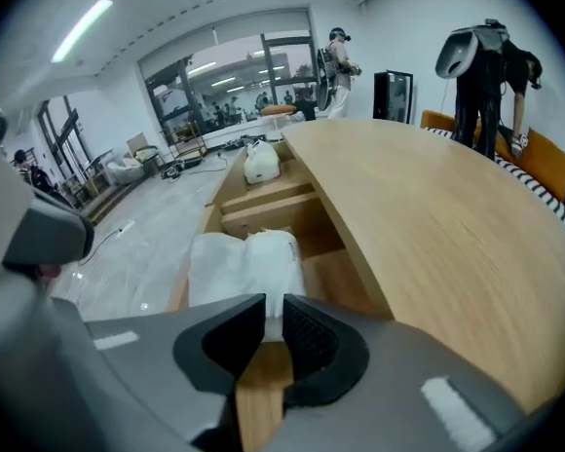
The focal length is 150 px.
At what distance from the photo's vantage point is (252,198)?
0.782ft

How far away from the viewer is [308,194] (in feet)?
0.722

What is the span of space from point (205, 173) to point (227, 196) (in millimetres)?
1732

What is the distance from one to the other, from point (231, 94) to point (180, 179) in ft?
6.651

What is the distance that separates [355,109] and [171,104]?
372.9 centimetres

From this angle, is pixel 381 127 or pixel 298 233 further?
pixel 381 127

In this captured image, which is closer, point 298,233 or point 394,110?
point 298,233

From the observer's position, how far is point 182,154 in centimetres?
249.6

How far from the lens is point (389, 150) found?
7.01 inches

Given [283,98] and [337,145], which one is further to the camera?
[283,98]

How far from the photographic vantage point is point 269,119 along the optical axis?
2.048 m

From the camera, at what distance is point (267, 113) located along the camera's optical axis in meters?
1.921

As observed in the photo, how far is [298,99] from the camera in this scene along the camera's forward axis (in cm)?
237.3

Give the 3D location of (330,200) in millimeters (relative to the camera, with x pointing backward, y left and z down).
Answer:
(-111, -37, -20)

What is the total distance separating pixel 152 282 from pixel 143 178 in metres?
3.303

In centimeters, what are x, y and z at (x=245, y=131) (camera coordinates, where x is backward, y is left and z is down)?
(-251.8, 68.7, -182.7)

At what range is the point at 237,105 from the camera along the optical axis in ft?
7.788

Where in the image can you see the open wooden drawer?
(336, 274)

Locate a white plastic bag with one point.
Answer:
(244, 261)
